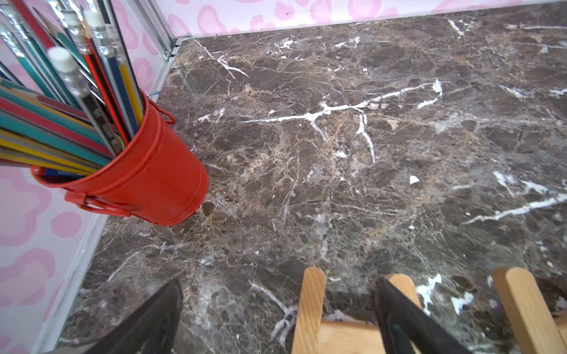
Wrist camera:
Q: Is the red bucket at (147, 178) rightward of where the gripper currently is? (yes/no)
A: no
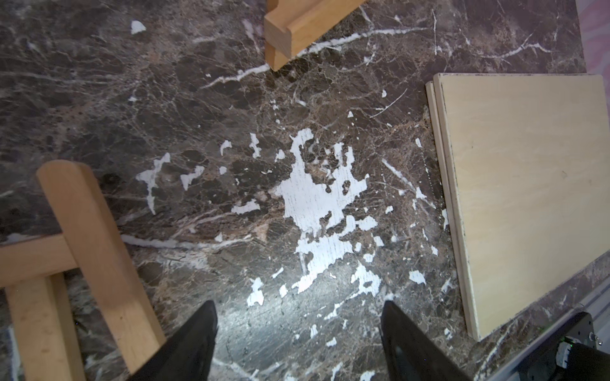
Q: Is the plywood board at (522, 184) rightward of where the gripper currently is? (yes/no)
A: yes
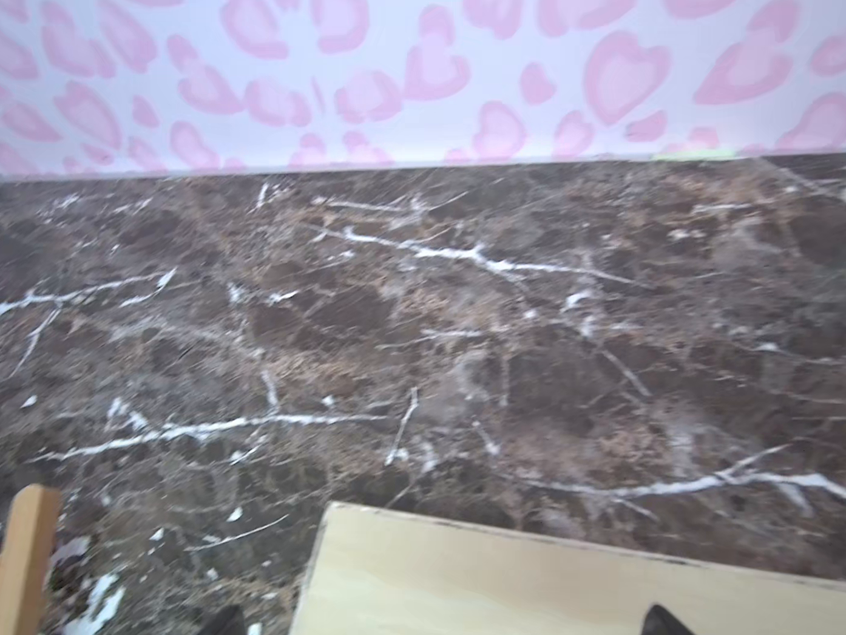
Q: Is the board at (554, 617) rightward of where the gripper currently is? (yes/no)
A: yes
